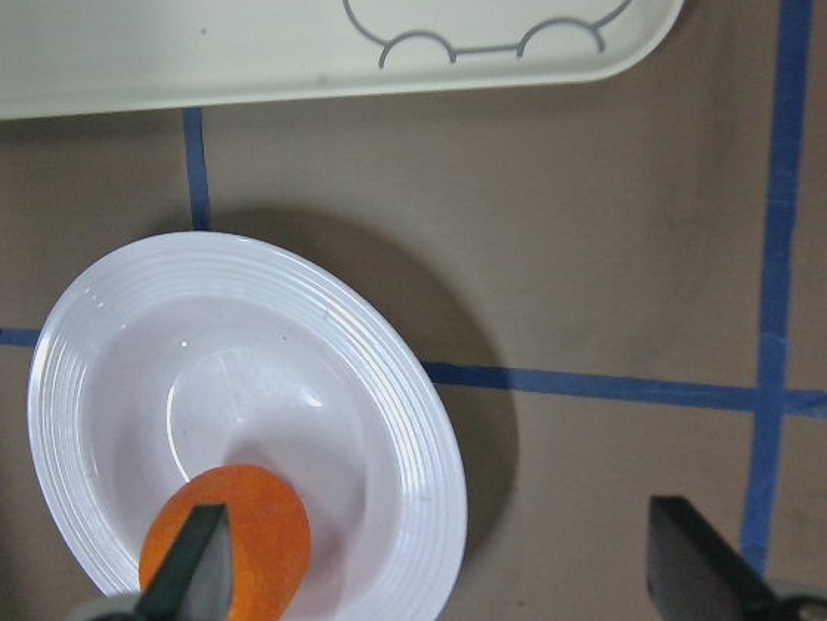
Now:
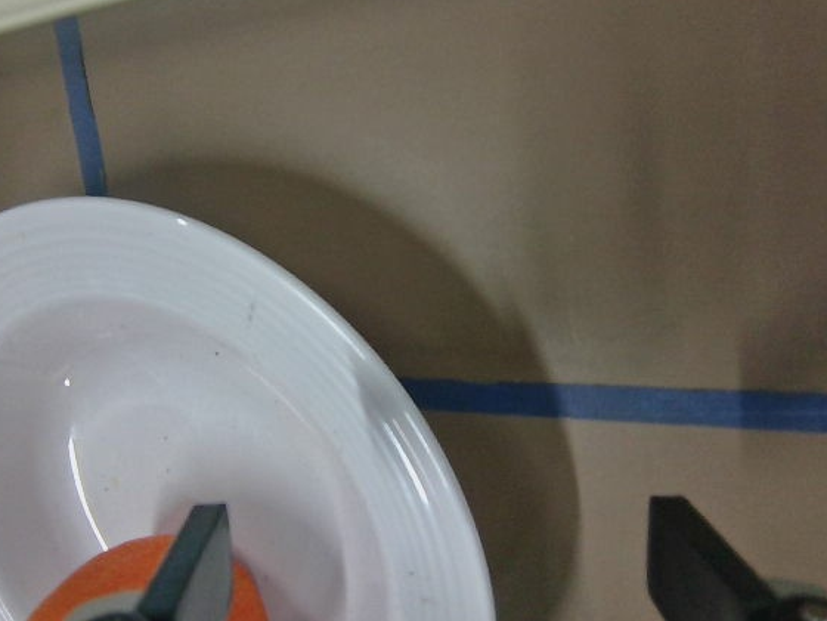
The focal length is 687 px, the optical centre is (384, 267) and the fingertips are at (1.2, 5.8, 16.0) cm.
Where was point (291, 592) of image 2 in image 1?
[324, 503]
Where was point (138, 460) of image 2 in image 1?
[214, 411]
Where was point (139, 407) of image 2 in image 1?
[220, 373]
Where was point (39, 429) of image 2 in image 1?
[145, 386]
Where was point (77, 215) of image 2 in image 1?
[210, 243]
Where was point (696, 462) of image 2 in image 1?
[591, 420]
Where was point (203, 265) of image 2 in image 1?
[295, 282]
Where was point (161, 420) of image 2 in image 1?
[235, 383]
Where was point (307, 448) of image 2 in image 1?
[343, 405]
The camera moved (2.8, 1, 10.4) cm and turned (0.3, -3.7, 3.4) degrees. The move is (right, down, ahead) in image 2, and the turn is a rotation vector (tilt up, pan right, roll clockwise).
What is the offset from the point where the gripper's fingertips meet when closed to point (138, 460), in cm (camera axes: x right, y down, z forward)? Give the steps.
In image 1: (214, 411)
Lens distortion: small
Corrected for the turn = (214, 411) rotated by (-0.3, 3.7, -3.4) degrees = (269, 421)
Shift in x = 269 - 138 = 131 px
Pixels from centre = 269 - 384 = -115 px
Depth = (focal length · move right - pixels from centre · move ahead) / shift = (687 · 2.8 - (-115) · 10.4) / 131 = (1923.6 - (-1196)) / 131 = 3119.6 / 131 = 23.8 cm
Right of the camera = (x - centre x) · depth / focal length = (138 - 384) · 23.8 / 687 = -8.5 cm
Down from the camera = (y - centre y) · depth / focal length = (460 - 267) · 23.8 / 687 = 6.7 cm
Offset = (right, down, depth) - fingertips = (-8.5, 6.7, 23.8) - (1.2, 5.8, 16.0) = (-9.7, 0.9, 7.8) cm
Would closing now pinch that exact spot? no
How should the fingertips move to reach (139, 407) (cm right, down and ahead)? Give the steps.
In image 1: (220, 373)
Lens distortion: small
Corrected for the turn = (220, 373) rotated by (-0.3, 3.7, -3.4) degrees = (273, 383)
Shift in x = 273 - 139 = 134 px
Pixels from centre = 273 - 384 = -111 px
Depth = (focal length · move right - pixels from centre · move ahead) / shift = (687 · 2.8 - (-111) · 10.4) / 134 = (1923.6 - (-1154.4)) / 134 = 3078 / 134 = 23.0 cm
Right of the camera = (x - centre x) · depth / focal length = (139 - 384) · 23.0 / 687 = -8.2 cm
Down from the camera = (y - centre y) · depth / focal length = (407 - 267) · 23.0 / 687 = 4.7 cm
Offset = (right, down, depth) - fingertips = (-8.2, 4.7, 23.0) - (1.2, 5.8, 16.0) = (-9.4, -1.1, 7.0) cm
Would closing now pinch that exact spot? no
